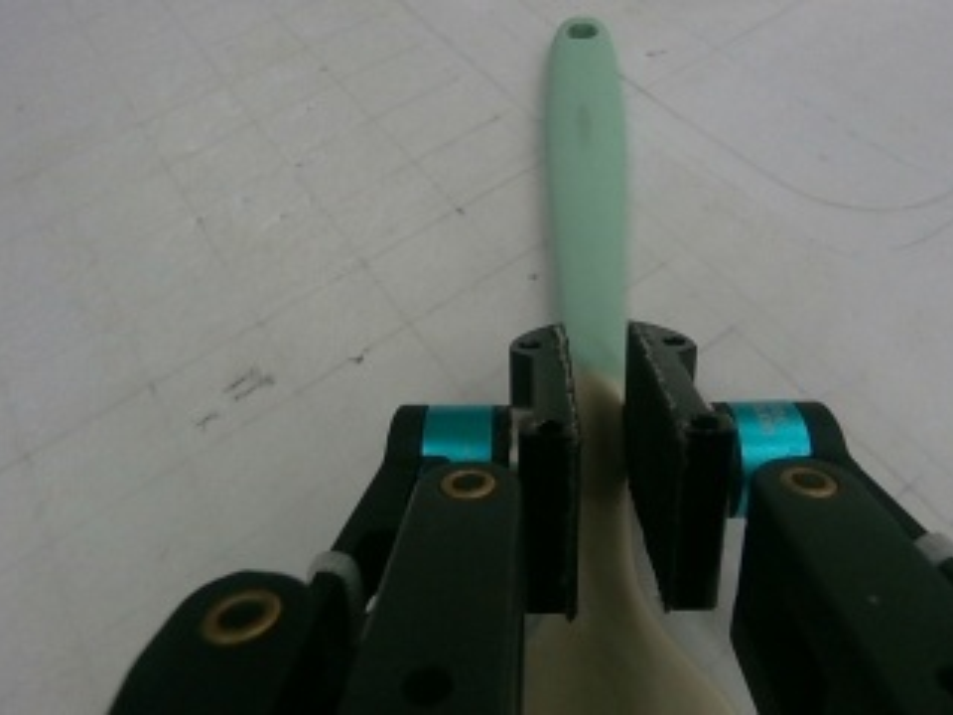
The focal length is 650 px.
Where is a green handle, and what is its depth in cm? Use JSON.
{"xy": [585, 90], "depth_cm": 15.2}
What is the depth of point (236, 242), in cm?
13.7
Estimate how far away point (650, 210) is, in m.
0.134
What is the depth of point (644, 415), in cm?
8.5
